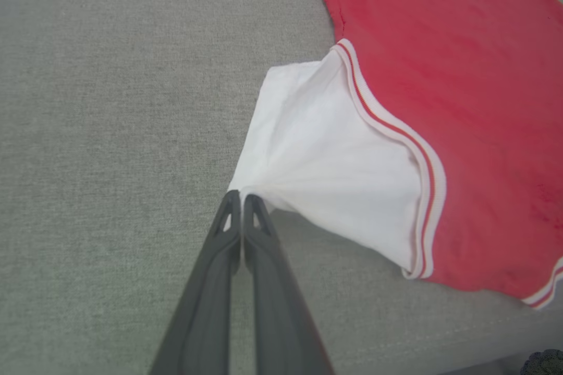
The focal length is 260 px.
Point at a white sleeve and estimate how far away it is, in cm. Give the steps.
Pixel: (326, 161)
Opposite edges: (255, 106), (421, 183)
Apparent span = √((421 − 255)² + (183 − 106)²) = 183 px
Actual span ≈ 10.7 cm
Depth = focal length × actual span / apparent span = 260 × 10.7 / 183 = 15.2 cm
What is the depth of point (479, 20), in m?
0.237
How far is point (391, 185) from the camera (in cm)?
14.2
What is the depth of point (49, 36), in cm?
18.6
